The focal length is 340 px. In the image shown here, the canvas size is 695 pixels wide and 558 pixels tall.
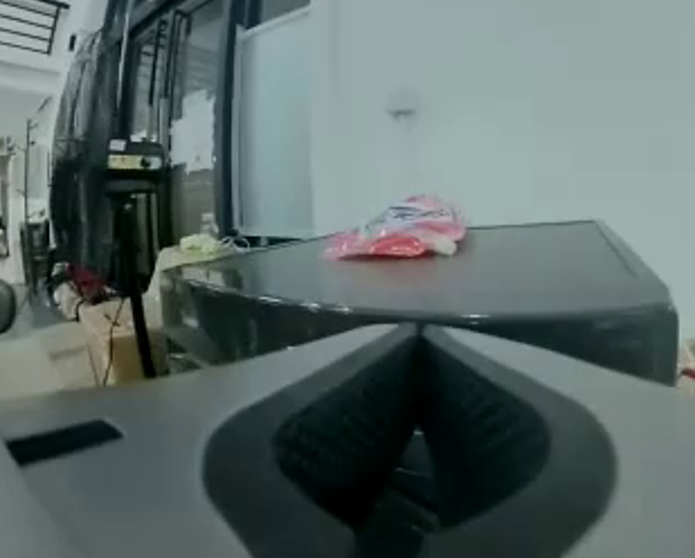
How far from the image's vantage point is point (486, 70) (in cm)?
76.5

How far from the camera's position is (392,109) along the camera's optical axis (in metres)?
0.96

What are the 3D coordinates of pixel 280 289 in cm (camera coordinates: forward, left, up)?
(34.0, 6.4, -1.1)

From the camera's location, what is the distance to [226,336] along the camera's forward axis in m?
0.38

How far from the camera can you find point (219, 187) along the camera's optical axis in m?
1.92

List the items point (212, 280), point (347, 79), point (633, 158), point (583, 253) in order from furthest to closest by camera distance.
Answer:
point (347, 79), point (633, 158), point (212, 280), point (583, 253)

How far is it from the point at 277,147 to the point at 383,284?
63.31 inches

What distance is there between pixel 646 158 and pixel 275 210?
1.66 metres

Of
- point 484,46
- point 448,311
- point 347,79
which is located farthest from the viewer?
point 347,79

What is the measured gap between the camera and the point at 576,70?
629 mm

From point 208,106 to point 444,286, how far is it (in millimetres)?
2217

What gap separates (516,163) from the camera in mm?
800

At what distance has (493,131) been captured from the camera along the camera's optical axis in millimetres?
809

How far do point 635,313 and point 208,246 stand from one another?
1.70 m

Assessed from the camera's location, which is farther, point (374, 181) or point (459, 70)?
point (374, 181)

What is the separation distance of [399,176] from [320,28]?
0.65 metres

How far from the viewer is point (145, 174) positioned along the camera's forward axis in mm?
872

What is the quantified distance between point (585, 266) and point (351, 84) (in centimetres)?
101.9

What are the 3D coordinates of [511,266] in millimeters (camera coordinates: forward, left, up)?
(317, -161, 6)

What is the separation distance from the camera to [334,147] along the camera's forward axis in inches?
44.08

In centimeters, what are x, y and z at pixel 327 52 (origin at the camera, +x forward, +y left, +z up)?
(103.9, 10.5, 78.2)

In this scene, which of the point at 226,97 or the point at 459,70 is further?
the point at 226,97

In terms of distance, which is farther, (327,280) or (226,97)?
(226,97)
